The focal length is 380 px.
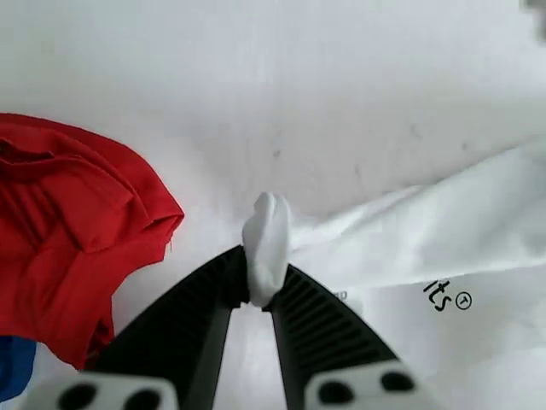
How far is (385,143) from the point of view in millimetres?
272

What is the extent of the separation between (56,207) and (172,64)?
129 mm

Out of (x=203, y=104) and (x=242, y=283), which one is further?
(x=203, y=104)

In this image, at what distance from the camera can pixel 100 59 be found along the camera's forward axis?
28.3cm

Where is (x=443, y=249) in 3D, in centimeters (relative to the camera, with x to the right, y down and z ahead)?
(11.2, 3.0, 25.5)

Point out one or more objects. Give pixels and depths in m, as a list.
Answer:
- crumpled red shirt (69, 222): 0.260 m

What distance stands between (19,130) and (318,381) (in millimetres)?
275

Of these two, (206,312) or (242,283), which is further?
(242,283)

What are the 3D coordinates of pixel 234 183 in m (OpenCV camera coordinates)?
(-0.028, -0.016, 0.282)

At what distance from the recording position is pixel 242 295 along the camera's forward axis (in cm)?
12.6

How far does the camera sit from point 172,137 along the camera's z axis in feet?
0.930

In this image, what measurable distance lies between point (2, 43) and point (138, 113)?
11.9 cm

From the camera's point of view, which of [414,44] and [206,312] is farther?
[414,44]

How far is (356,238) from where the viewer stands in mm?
256

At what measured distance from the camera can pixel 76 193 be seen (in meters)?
0.266

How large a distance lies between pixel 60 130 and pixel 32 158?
3.5 centimetres

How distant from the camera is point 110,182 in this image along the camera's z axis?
0.268 metres

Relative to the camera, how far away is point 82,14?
282 mm
